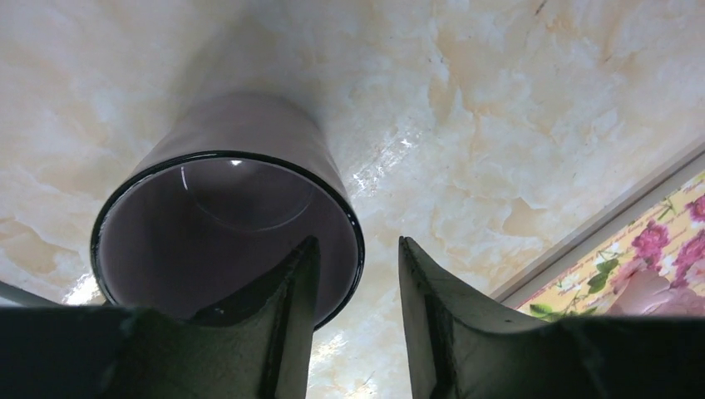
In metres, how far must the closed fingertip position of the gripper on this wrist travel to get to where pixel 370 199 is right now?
0.074

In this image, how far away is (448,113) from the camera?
0.658 feet

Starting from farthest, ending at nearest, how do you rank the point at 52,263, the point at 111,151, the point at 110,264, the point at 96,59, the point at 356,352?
the point at 356,352 → the point at 52,263 → the point at 111,151 → the point at 96,59 → the point at 110,264

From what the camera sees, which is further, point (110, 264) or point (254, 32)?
point (254, 32)

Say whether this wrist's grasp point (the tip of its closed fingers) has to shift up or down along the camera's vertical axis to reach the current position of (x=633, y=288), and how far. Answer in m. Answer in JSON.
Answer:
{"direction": "down", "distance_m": 0.053}

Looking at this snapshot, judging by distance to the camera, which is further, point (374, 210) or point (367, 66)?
point (374, 210)

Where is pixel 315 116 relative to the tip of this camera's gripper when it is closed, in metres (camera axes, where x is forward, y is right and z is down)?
(0.039, -0.022, -0.063)

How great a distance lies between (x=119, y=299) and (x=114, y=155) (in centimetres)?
9.2

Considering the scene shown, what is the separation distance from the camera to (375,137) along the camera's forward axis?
20.0 cm

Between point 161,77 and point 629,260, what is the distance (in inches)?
13.81

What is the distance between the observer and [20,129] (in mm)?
167

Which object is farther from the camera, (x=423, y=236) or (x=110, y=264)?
(x=423, y=236)

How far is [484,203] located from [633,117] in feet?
0.349

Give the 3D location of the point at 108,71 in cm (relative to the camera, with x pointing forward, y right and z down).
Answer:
(16.1, -11.4, -5.8)

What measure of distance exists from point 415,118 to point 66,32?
0.542ft

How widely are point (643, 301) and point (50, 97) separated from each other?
40.6 cm

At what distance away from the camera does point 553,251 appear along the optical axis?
27.2 centimetres

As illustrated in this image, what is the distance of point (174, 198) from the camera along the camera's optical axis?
0.590ft

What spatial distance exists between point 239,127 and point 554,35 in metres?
0.171

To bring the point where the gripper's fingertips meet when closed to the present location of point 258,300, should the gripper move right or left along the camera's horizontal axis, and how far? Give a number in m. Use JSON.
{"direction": "left", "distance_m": 0.023}

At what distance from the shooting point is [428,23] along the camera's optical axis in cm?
17.5

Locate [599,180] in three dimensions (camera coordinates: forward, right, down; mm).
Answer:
(245, 166, -13)

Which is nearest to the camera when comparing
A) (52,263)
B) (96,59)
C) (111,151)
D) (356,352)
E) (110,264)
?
(110,264)

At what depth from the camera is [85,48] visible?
0.510ft

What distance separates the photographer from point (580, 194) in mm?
249

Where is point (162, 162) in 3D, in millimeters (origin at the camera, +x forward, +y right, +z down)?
(100, -55, -10)

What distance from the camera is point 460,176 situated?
0.223 metres
